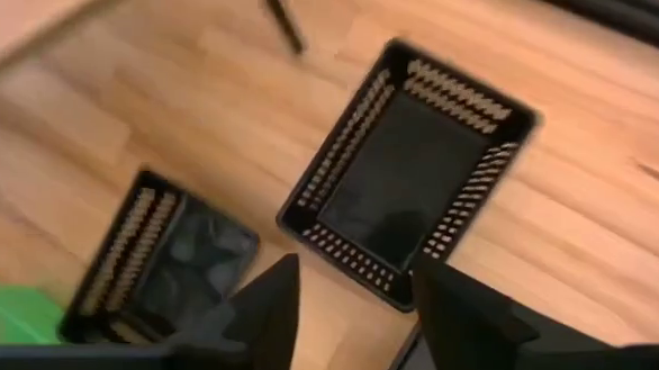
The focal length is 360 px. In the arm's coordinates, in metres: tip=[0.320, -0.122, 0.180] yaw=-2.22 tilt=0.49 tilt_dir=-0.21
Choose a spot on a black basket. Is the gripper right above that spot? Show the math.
Black basket: at (386, 201)
Spot straight below the gripper: (391, 247)
Error right in the picture ≈ -0.004 m
Error up in the picture ≈ 0.036 m
Picture right, in the arm's axes = (cos(yaw), sin(yaw)) = (cos(-2.22), sin(-2.22)) = (-0.605, -0.797)
Picture up, in the arm's axes = (-sin(yaw), cos(yaw)) = (0.797, -0.605)
Move = error right * picture right + error up * picture up = -0.004 * (-0.605, -0.797) + 0.036 * (0.797, -0.605) = (0.031, -0.019) m
Target = tip + move = (0.320, -0.122) + (0.031, -0.019) = (0.351, -0.141) m
Distance to move = sqrt(0.031^2 + (-0.019)^2) = 0.036 m
Lined up (within 0.02 m)? 0.036 >= 0.02, so no
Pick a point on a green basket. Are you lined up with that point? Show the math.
Green basket: at (16, 316)
Spot straight below the gripper: (391, 247)
Error right in the picture ≈ -0.296 m
Error up in the picture ≈ -0.058 m
Picture right, in the arm's axes = (cos(yaw), sin(yaw)) = (cos(-2.22), sin(-2.22)) = (-0.605, -0.797)
Picture up, in the arm's axes = (-sin(yaw), cos(yaw)) = (0.797, -0.605)
Move = error right * picture right + error up * picture up = -0.296 * (-0.605, -0.797) + (-0.058) * (0.797, -0.605) = (0.133, 0.271) m
Target = tip + move = (0.320, -0.122) + (0.133, 0.271) = (0.453, 0.149) m
Distance to move = sqrt(0.133^2 + 0.271^2) = 0.302 m
Lined up (within 0.02 m)? 0.302 >= 0.02, so no
